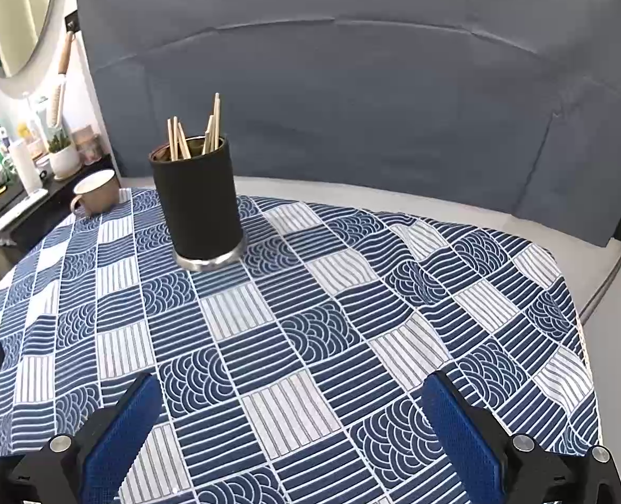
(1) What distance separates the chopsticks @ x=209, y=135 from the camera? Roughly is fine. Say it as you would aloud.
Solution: forty centimetres
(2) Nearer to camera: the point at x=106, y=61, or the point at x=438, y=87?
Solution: the point at x=438, y=87
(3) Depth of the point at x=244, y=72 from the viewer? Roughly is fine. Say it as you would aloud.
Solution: fifty-one centimetres
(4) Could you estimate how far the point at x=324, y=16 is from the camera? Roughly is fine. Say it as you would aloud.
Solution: forty-one centimetres
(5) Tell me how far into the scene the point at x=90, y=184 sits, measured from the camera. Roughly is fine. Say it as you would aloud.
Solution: fifty-seven centimetres
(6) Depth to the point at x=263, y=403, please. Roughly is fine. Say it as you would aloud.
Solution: twenty-nine centimetres
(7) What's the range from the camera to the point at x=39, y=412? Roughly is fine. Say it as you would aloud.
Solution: twenty-five centimetres
